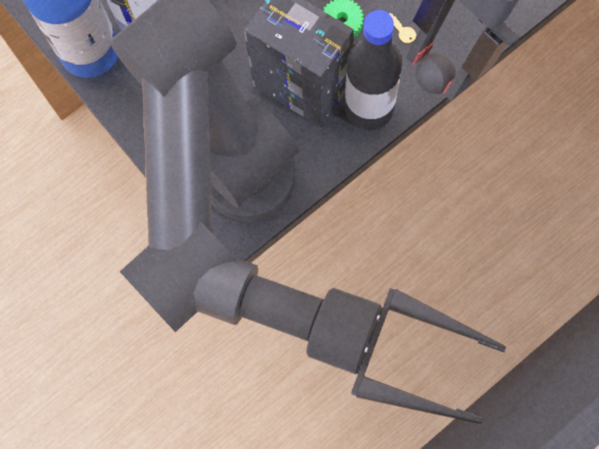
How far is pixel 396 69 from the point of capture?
3.619 feet

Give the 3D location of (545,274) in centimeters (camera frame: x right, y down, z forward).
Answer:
(50.8, 10.4, 212.5)

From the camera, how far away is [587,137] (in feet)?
7.207

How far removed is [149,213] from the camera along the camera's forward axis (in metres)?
1.006

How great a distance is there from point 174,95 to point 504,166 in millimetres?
1327

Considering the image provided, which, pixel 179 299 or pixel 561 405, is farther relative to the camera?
pixel 179 299

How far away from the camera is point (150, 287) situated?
0.983 m

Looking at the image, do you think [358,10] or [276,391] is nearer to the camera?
[358,10]

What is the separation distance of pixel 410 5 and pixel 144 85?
432mm

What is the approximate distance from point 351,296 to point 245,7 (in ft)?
1.528

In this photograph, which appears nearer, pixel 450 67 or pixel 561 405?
pixel 561 405

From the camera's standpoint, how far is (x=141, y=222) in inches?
85.55

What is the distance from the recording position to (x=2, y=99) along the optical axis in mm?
2250

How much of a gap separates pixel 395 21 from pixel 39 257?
3.780 feet

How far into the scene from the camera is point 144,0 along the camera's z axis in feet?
3.847

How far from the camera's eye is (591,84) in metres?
2.226

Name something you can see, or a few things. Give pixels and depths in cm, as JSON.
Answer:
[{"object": "key", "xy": [404, 32], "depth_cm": 127.0}, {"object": "box", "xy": [299, 56], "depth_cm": 109.7}]

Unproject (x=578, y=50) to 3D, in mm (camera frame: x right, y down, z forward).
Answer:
(611, -380, 2247)
